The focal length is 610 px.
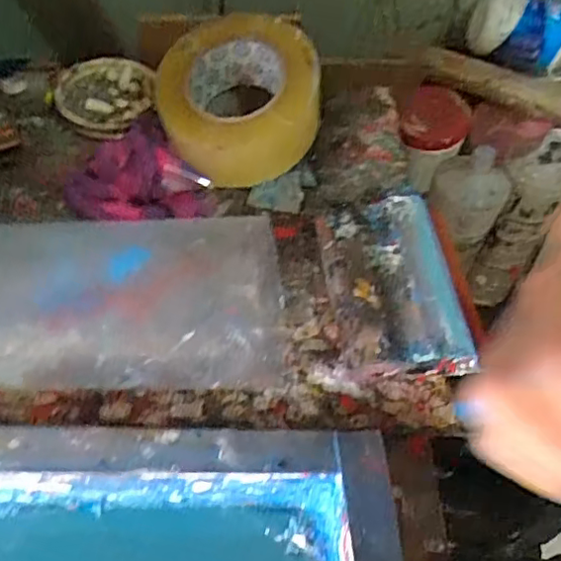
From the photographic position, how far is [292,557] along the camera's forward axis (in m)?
0.35

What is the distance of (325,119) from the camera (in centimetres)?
61.2

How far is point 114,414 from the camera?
1.314ft

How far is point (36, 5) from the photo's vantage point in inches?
38.36

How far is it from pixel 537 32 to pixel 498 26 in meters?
0.05

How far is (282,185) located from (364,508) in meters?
0.30

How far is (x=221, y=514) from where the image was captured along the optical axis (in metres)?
0.36

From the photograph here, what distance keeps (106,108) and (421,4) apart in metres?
0.56

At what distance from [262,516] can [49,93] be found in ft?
1.49

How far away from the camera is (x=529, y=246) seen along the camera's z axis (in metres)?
0.78

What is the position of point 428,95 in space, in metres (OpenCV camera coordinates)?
(0.177, -0.214, 0.841)

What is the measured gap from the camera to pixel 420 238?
0.49 meters

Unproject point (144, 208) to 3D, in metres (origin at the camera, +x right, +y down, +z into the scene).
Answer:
(-0.113, -0.054, 0.516)

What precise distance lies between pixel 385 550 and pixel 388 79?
0.61 m

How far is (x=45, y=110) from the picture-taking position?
60.0cm

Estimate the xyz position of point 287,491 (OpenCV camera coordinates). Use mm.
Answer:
(4, 134, 367)

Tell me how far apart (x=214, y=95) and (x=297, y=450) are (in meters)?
0.36

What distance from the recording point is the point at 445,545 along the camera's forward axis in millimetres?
370
